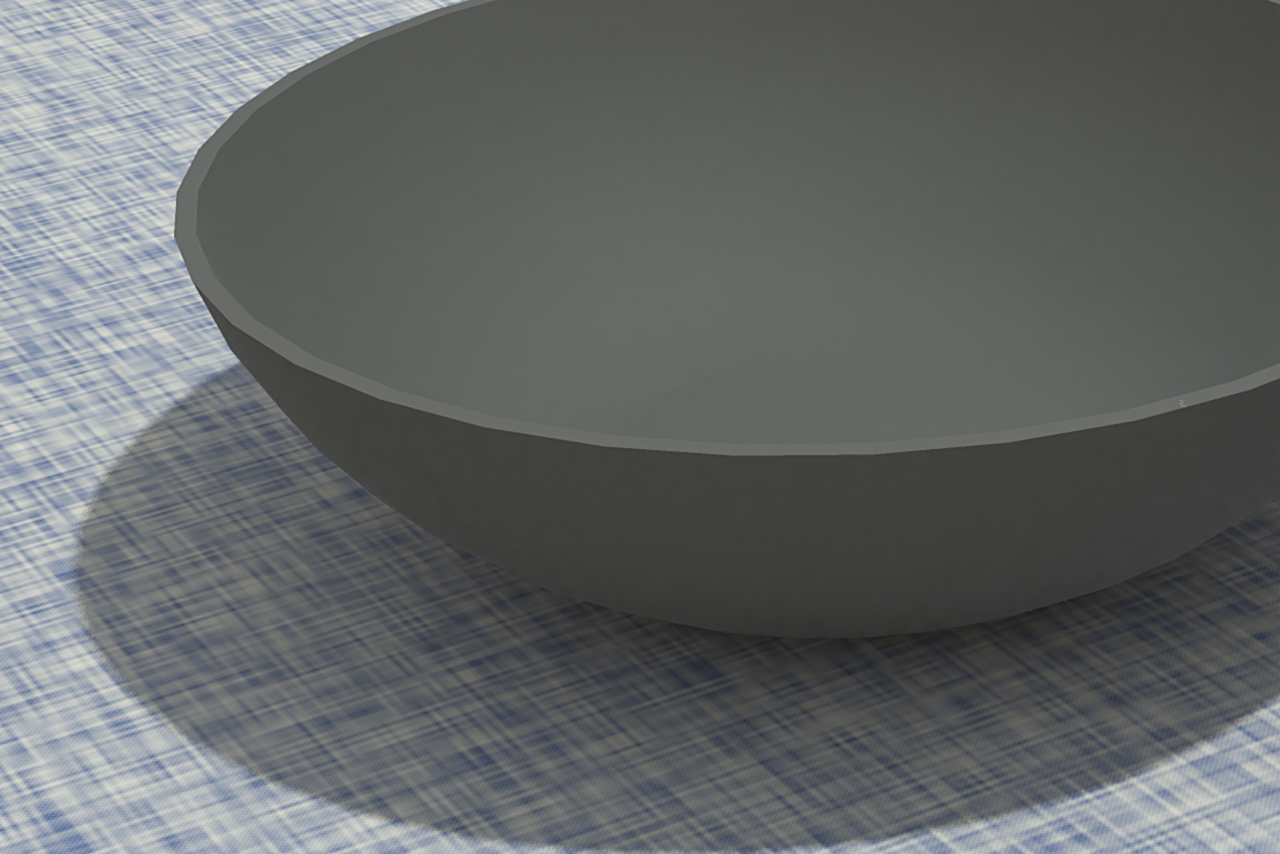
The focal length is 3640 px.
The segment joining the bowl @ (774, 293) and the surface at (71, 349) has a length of 114 mm.
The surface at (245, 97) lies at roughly 687 mm from the camera.
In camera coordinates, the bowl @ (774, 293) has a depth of 573 mm.
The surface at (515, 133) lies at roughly 573 mm from the camera.
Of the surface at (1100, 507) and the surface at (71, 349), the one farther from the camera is the surface at (71, 349).
